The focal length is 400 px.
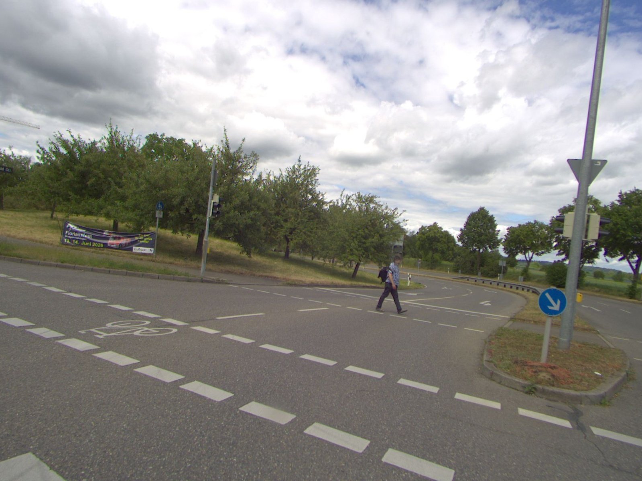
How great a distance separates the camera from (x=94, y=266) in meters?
12.7

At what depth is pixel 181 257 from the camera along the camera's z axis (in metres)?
20.4

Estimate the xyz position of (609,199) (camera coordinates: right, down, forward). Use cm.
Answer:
(2843, -389, 3995)

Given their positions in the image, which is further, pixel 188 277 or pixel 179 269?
pixel 179 269

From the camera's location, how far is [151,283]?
1200 centimetres

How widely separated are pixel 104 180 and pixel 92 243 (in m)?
6.76

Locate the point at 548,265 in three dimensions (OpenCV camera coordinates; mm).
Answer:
(30638, 3213, 54261)

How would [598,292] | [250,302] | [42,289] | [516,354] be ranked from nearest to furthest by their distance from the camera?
[516,354] → [42,289] → [250,302] → [598,292]

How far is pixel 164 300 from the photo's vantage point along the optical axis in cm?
900

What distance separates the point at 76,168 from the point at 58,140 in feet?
11.0

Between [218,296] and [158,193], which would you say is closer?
[218,296]

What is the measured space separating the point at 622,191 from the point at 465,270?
33.5 m

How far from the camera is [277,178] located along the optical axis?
34.2 m

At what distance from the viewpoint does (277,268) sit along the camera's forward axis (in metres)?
24.6

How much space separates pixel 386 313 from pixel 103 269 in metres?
9.19

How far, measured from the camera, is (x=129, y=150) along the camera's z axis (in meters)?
25.8

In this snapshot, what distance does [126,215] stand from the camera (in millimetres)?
17615

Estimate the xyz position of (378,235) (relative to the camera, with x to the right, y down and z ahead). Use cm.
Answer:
(370, -31, 2583)

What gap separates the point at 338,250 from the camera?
26745 millimetres

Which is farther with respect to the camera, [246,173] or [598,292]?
[598,292]

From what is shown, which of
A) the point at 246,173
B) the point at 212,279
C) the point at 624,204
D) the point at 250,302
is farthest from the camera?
the point at 624,204

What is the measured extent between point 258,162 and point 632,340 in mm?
17897

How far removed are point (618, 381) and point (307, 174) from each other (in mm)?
27226
